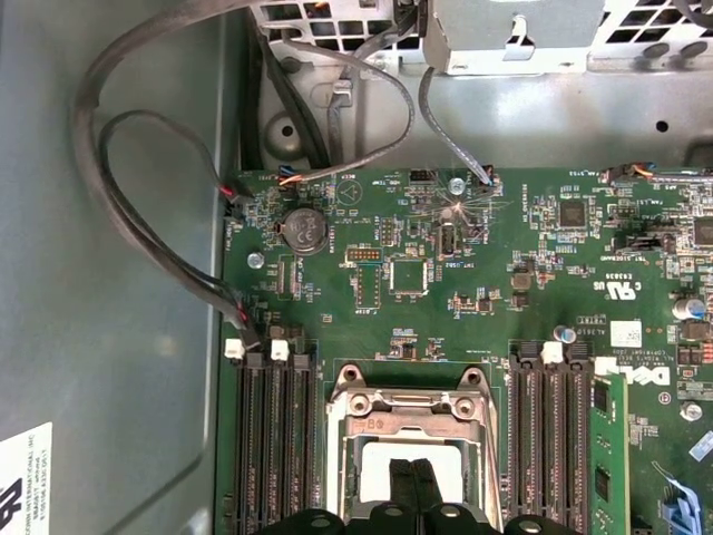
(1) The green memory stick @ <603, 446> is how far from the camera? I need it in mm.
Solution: 177 mm
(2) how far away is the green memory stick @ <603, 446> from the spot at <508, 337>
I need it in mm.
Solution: 56 mm
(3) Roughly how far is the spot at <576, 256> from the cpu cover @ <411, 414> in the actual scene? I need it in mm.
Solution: 102 mm
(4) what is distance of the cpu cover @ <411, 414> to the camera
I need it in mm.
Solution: 196 mm
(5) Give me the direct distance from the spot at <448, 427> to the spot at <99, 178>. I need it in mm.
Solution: 161 mm
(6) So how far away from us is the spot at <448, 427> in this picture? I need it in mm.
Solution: 192 mm
